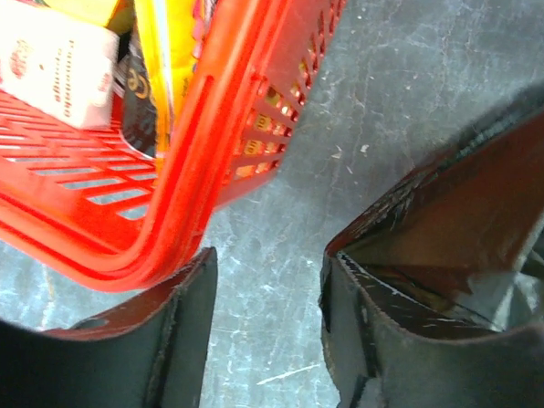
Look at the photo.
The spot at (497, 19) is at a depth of 29.6 centimetres.
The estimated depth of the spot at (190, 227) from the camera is 11.4 centimetres.
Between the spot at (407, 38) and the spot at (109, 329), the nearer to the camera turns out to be the spot at (109, 329).
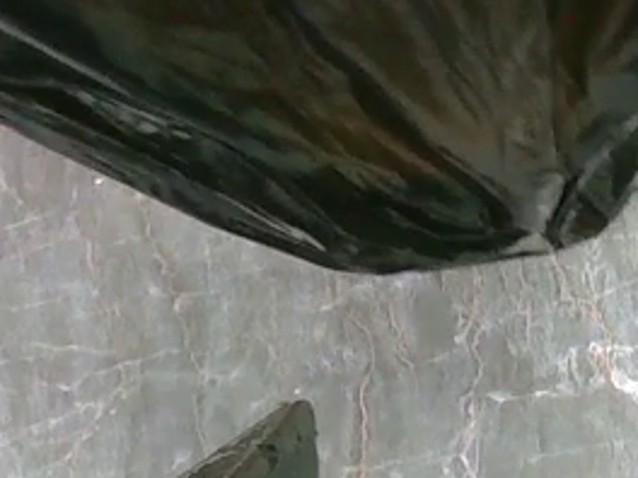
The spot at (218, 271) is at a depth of 29.8 centimetres.
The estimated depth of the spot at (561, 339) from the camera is 26.2 centimetres.
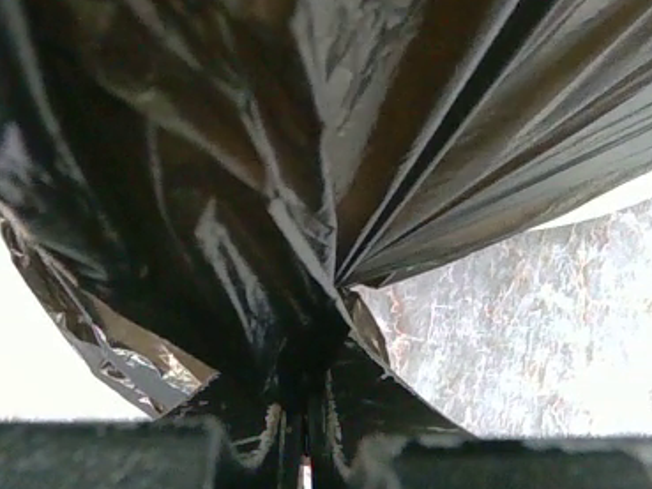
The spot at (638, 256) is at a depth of 21.0 centimetres.
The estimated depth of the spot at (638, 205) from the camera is 21.2 centimetres.
